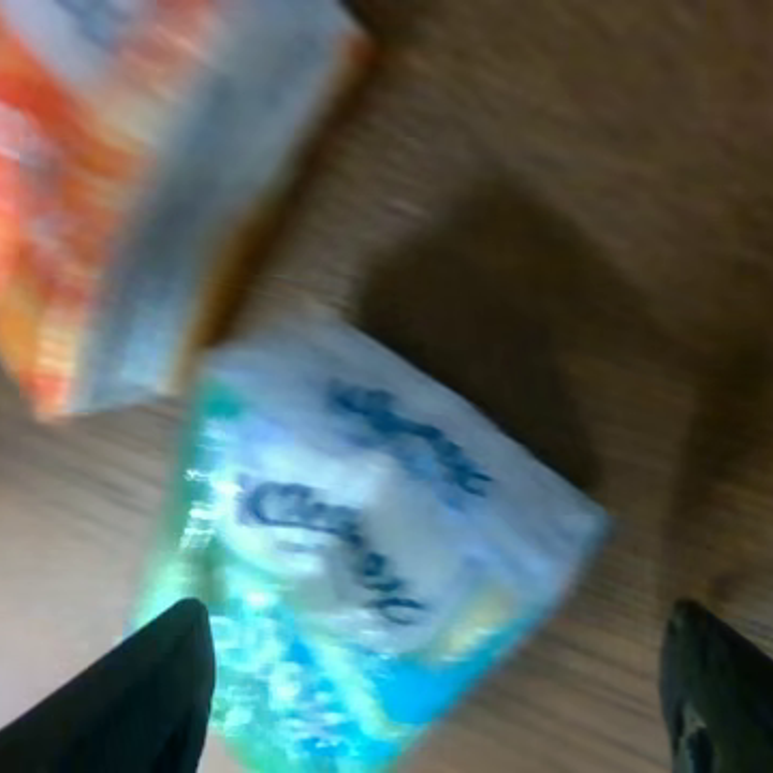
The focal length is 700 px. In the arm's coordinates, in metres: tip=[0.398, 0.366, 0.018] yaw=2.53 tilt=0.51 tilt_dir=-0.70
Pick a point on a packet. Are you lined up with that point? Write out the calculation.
Packet: at (376, 540)
Spot straight below the gripper: (424, 640)
Offset right in the image ≈ -0.002 m
Offset up in the image ≈ 0.020 m
Image right, in the arm's axes = (cos(yaw), sin(yaw)) = (cos(2.53), sin(2.53)) = (-0.819, 0.574)
Image up, in the arm's axes = (-sin(yaw), cos(yaw)) = (-0.574, -0.819)
Move = offset right × image right + offset up × image up = -0.002 × (-0.819, 0.574) + 0.020 × (-0.574, -0.819) = (-0.010, -0.018) m
Target = tip + move = (0.398, 0.366) + (-0.010, -0.018) = (0.388, 0.348) m
Distance to move = √((-0.010)² + (-0.018)²) = 0.021 m
Lined up (within 0.02 m)? 0.021 ≥ 0.02, so no
